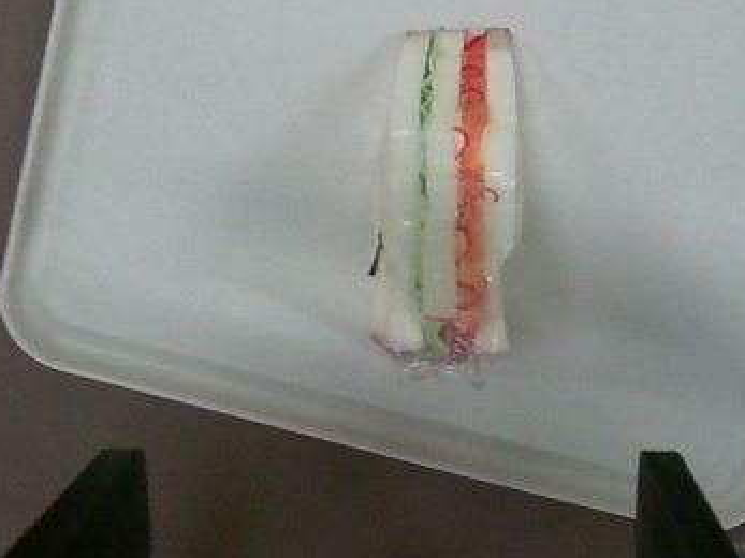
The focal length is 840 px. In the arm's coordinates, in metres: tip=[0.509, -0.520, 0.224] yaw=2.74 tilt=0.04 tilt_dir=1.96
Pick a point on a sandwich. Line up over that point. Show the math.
Sandwich: pixel (449, 196)
Going straight down, the gripper lands at: (412, 272)
Offset right in the image ≈ 0.014 m
Offset up in the image ≈ 0.023 m
Image right, in the arm's axes = (cos(yaw), sin(yaw)) = (cos(2.74), sin(2.74)) = (-0.920, 0.391)
Image up, in the arm's axes = (-sin(yaw), cos(yaw)) = (-0.391, -0.920)
Move = offset right × image right + offset up × image up = 0.014 × (-0.920, 0.391) + 0.023 × (-0.391, -0.920) = (-0.022, -0.016) m
New position = tip + move = (0.509, -0.520) + (-0.022, -0.016) = (0.487, -0.536) m
Length of the move = √((-0.022)² + (-0.016)²) = 0.027 m
Lined up before the move (within 0.02 m)? 0.027 ≥ 0.02, so no
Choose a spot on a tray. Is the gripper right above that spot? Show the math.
Tray: pixel (198, 97)
Going straight down, the gripper lands at: (412, 272)
Offset right in the image ≈ -0.095 m
Offset up in the image ≈ 0.057 m
Image right, in the arm's axes = (cos(yaw), sin(yaw)) = (cos(2.74), sin(2.74)) = (-0.920, 0.391)
Image up, in the arm's axes = (-sin(yaw), cos(yaw)) = (-0.391, -0.920)
Move = offset right × image right + offset up × image up = -0.095 × (-0.920, 0.391) + 0.057 × (-0.391, -0.920) = (0.065, -0.090) m
New position = tip + move = (0.509, -0.520) + (0.065, -0.090) = (0.574, -0.610) m
Length of the move = √(0.065² + (-0.090)²) = 0.111 m
Lined up (within 0.02 m)? 0.111 ≥ 0.02, so no
